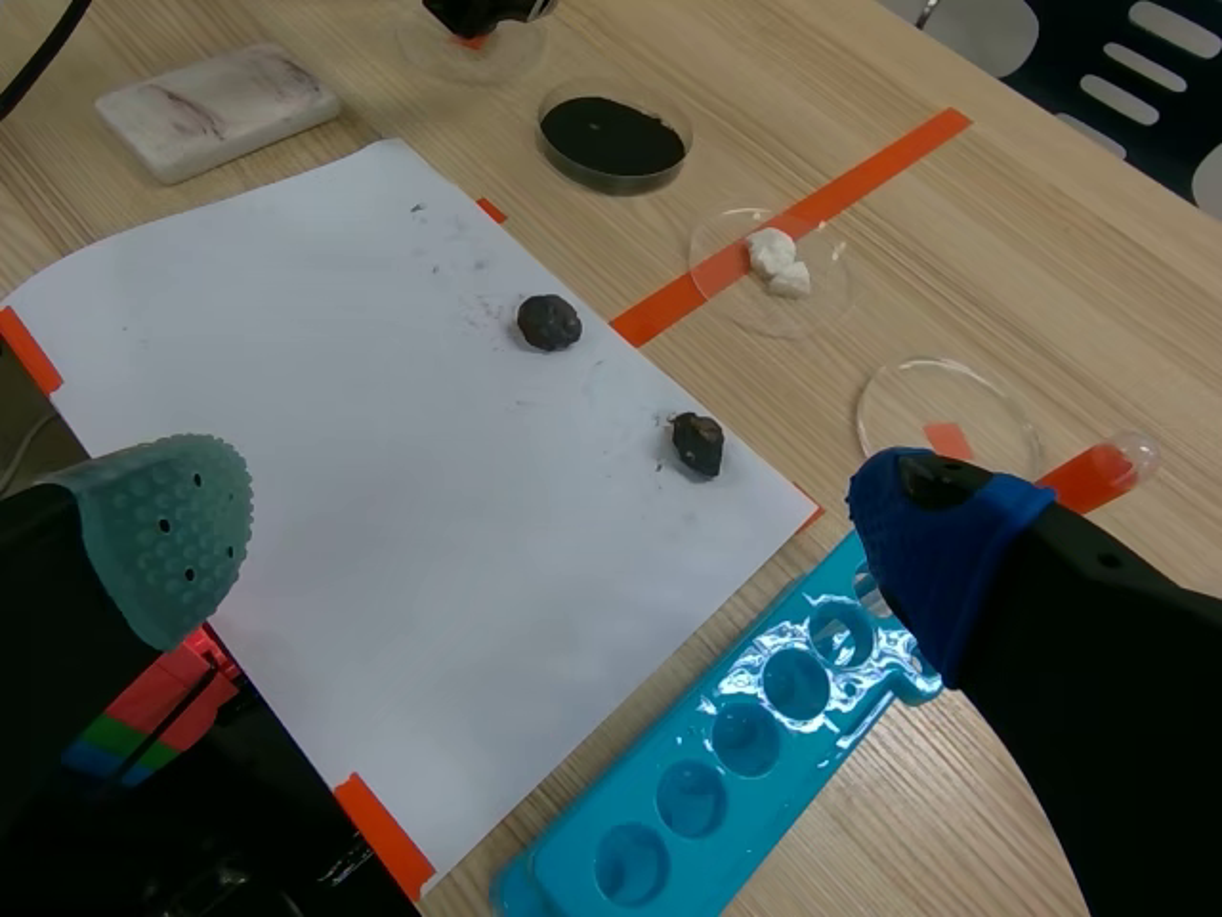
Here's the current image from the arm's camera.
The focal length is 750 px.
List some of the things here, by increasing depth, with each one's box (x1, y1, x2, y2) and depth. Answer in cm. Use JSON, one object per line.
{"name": "orange tape strip", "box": [334, 774, 435, 902], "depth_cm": 24.3}
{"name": "blue test tube rack", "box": [493, 533, 941, 917], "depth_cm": 24.6}
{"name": "white paper sheet", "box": [10, 141, 813, 875], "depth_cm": 30.3}
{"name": "orange tape strip", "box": [0, 308, 63, 397], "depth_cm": 32.1}
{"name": "black rock", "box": [672, 413, 724, 478], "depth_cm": 32.1}
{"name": "black rock", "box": [517, 294, 582, 352], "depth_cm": 34.5}
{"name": "orange tape strip", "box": [924, 422, 974, 460], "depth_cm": 36.1}
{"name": "clear petri dish", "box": [855, 357, 1043, 480], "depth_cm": 37.1}
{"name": "orange tape strip", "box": [611, 109, 970, 348], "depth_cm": 37.5}
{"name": "white chalk chunk", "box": [768, 262, 811, 298], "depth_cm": 38.8}
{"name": "white chalk chunk", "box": [747, 227, 796, 281], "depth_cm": 39.3}
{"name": "clear petri dish", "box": [689, 206, 853, 340], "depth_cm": 39.7}
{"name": "petri dish with black powder", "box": [538, 78, 693, 195], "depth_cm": 43.5}
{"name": "clear petri dish", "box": [397, 0, 546, 84], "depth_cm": 47.0}
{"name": "black chair", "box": [1002, 0, 1222, 201], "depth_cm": 93.1}

